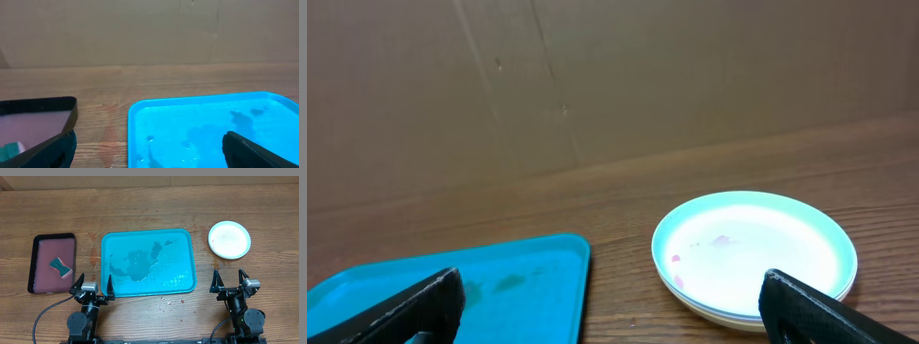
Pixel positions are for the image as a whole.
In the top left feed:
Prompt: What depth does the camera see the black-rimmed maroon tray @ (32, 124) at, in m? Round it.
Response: 0.32

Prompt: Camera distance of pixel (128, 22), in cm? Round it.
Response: 54

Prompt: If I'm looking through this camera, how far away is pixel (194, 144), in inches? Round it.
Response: 11

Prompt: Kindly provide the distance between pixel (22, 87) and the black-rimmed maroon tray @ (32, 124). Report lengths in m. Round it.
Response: 0.22

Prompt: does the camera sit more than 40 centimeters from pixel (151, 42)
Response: Yes

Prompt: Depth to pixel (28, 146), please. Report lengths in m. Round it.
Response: 0.28

